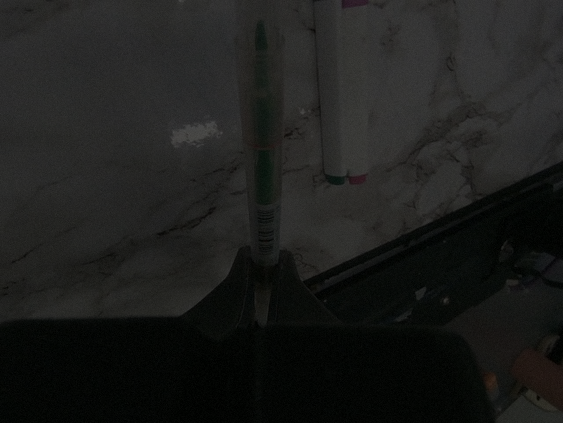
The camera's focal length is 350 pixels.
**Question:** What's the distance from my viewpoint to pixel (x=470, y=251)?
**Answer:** 35.1 centimetres.

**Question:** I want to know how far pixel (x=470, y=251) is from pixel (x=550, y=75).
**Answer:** 17.2 centimetres

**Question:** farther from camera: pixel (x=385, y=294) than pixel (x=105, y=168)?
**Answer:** Yes

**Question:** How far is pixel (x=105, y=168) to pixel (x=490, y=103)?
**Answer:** Approximately 27.3 centimetres.

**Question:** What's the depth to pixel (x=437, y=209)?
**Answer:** That's 28.4 centimetres.

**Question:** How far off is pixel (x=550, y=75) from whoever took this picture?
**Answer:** 29.7 centimetres, roughly.

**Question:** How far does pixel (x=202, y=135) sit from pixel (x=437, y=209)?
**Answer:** Around 21.1 centimetres.

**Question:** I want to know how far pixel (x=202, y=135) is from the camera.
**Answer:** Its depth is about 15.3 centimetres.

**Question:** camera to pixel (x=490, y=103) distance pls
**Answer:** About 26.5 centimetres from the camera.

